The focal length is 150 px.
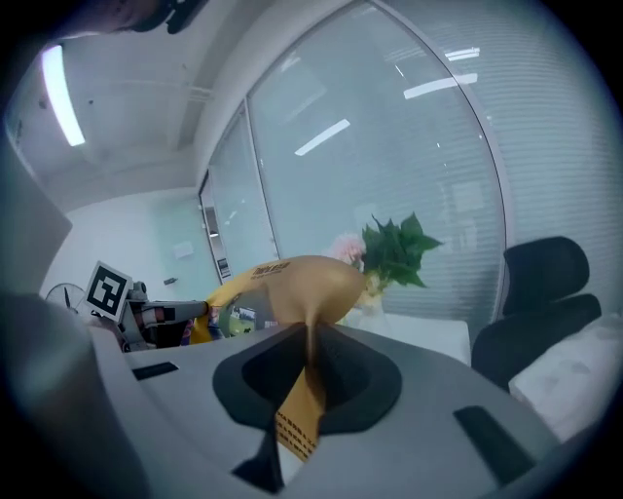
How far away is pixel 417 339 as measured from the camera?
0.339m

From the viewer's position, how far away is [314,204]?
67.4cm

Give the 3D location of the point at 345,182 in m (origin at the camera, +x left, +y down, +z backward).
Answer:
(-0.130, -0.267, -0.556)

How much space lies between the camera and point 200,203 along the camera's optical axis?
6.790 ft

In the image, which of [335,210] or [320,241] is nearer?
[335,210]

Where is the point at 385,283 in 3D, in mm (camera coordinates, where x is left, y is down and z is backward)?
(-139, 64, -259)

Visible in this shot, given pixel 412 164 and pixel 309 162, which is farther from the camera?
pixel 309 162

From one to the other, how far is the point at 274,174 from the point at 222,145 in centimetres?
101.8

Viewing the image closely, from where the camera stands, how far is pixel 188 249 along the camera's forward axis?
6.270 feet

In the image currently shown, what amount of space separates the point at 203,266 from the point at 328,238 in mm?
2334

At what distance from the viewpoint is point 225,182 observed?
4.144 feet

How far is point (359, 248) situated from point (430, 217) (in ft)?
1.139

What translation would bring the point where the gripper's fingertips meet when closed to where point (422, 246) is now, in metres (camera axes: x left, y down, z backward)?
(-0.189, -0.058, -0.104)

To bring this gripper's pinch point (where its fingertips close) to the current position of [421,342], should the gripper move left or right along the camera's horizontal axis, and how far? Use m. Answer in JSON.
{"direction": "right", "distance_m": 0.320}

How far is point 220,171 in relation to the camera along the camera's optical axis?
4.246 feet

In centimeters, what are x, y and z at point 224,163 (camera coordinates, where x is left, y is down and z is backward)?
(87.3, -84.9, -120.7)

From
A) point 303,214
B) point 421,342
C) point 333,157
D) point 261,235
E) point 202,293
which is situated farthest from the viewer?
point 202,293

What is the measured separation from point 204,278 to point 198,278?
110mm

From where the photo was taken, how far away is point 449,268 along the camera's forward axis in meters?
0.380

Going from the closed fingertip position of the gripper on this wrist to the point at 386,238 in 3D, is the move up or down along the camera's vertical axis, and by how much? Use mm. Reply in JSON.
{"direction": "up", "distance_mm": 72}

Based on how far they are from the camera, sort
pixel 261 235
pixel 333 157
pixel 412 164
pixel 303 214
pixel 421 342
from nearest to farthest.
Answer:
pixel 421 342 < pixel 412 164 < pixel 333 157 < pixel 303 214 < pixel 261 235

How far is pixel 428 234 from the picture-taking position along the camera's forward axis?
408 millimetres

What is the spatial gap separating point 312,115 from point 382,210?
0.546 m

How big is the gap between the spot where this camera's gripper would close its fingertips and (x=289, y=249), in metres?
0.773

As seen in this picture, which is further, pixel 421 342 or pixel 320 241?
pixel 320 241

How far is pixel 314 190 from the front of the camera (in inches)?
25.79

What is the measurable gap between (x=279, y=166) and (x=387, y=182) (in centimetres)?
58.8
